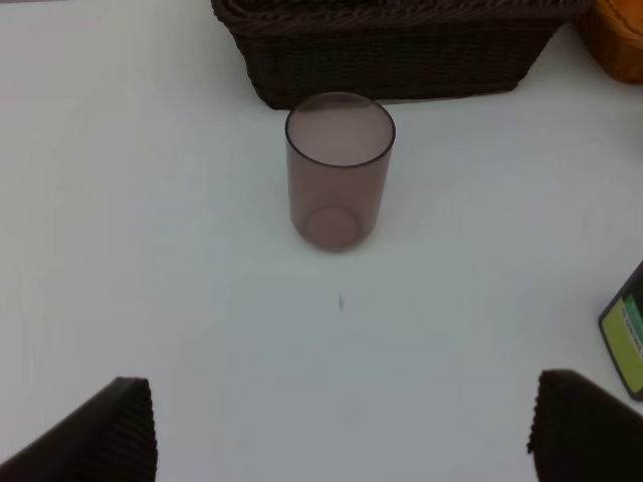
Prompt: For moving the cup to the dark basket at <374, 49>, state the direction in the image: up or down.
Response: Up.

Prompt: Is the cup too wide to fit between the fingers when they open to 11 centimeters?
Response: Nope.

